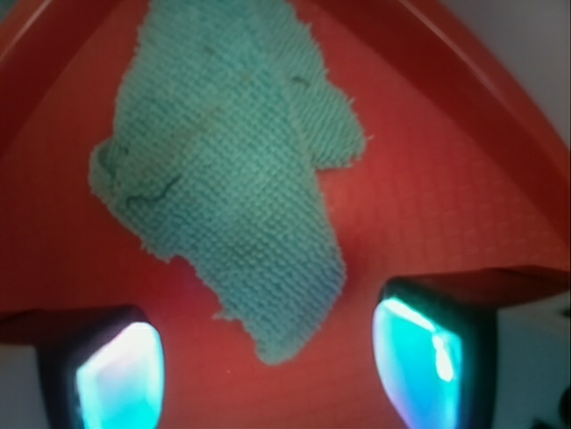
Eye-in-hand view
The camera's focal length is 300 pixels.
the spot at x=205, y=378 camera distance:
8.9 cm.
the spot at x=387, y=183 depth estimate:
9.6 cm.
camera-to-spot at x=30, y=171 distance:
8.0 cm.
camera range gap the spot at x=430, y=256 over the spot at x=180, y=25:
2.2 cm.
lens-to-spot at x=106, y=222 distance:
8.3 cm.
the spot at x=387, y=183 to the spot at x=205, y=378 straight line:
8.5 cm.
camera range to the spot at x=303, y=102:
8.7 cm.
